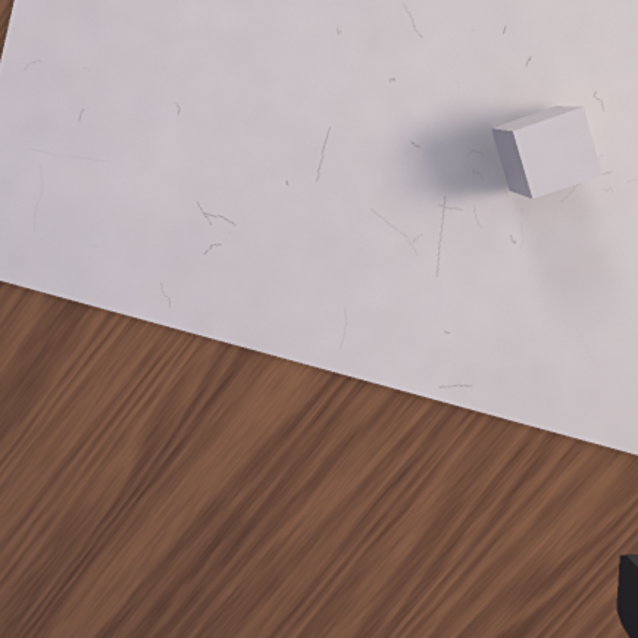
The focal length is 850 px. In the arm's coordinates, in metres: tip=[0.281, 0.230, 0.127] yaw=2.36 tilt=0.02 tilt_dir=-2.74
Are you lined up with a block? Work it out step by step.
Block: at (547, 152)
Going straight down, the gripper lands at: (237, 265)
Offset right in the picture ≈ 0.101 m
Offset up in the picture ≈ 0.040 m
Picture right, in the arm's axes = (cos(yaw), sin(yaw)) = (cos(2.36), sin(2.36)) = (-0.710, 0.704)
Picture up, in the arm's axes = (-sin(yaw), cos(yaw)) = (-0.704, -0.710)
Move = offset right × picture right + offset up × picture up = 0.101 × (-0.710, 0.704) + 0.040 × (-0.704, -0.710) = (-0.100, 0.043) m
Target = tip + move = (0.281, 0.230) + (-0.100, 0.043) = (0.181, 0.273) m
Length of the move = √((-0.100)² + 0.043²) = 0.109 m
Lined up (within 0.02 m)? 0.109 ≥ 0.02, so no
